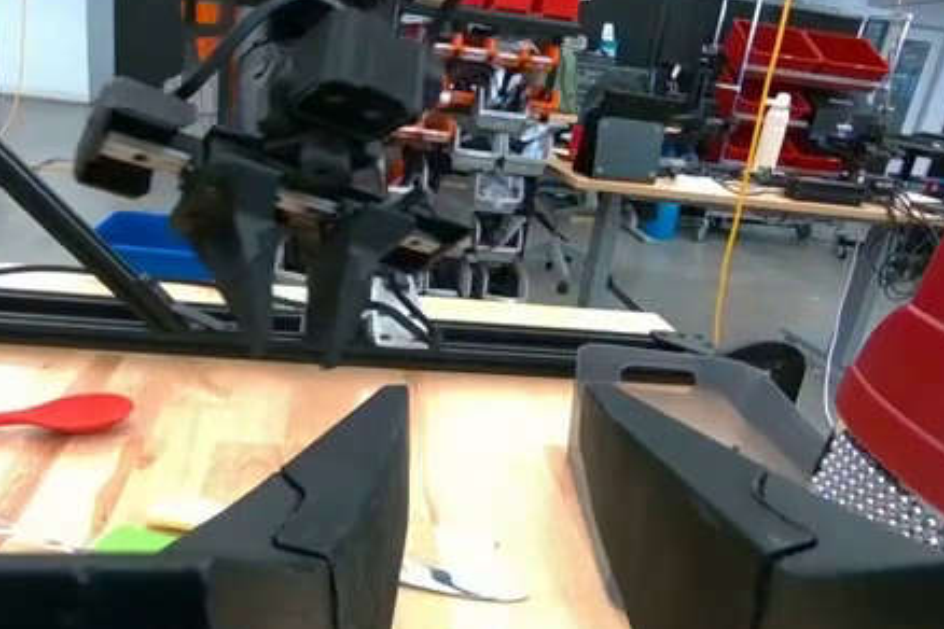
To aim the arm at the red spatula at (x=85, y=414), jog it 24 centimetres left and 18 centimetres down.
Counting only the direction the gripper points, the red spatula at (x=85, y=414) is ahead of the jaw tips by 31 centimetres.
